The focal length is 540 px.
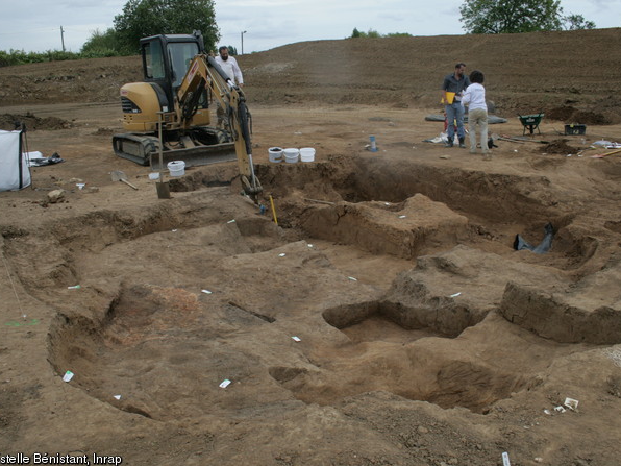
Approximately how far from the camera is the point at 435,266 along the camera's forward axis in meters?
6.73

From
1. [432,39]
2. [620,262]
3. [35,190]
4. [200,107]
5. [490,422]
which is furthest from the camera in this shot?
[432,39]

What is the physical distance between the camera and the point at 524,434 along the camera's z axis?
322 centimetres

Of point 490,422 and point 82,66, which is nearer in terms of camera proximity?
point 490,422

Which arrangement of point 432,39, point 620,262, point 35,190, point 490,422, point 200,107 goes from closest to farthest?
point 490,422 < point 620,262 < point 35,190 < point 200,107 < point 432,39

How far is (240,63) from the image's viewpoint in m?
30.4

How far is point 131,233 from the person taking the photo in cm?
767

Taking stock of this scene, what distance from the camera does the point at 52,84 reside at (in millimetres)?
26389

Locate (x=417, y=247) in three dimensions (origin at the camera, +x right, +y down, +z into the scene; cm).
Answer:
(158, 22, 801)

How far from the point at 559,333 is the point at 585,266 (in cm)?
170

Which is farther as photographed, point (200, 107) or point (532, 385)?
point (200, 107)

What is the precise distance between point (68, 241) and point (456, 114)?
8.30 m

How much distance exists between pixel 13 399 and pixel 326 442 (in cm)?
210

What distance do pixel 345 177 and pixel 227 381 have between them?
720cm

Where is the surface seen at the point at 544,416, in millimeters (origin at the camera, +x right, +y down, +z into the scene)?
(1483, 1162, 3428)

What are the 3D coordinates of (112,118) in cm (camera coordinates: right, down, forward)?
(-697, -403, 1921)

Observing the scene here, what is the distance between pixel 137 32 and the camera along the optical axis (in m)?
32.6

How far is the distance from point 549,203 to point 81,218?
7.03 meters

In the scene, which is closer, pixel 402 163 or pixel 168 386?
pixel 168 386

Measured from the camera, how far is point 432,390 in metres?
4.58

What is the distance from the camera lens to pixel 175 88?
10.8m

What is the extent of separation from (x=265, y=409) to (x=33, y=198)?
657cm

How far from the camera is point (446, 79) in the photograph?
11392 millimetres
